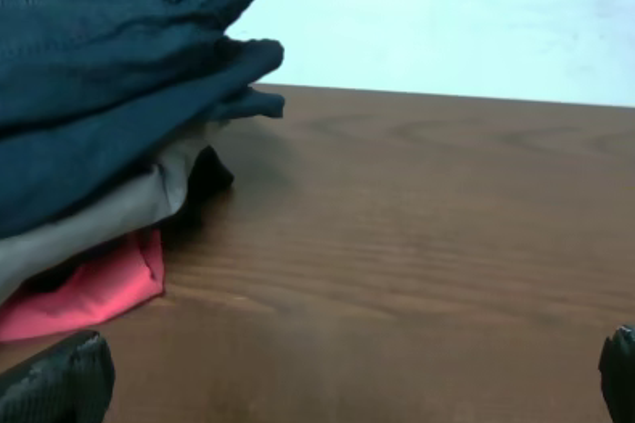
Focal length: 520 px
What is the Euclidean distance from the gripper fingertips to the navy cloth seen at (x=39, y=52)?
7.5 inches
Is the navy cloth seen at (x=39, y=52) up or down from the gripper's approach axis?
up
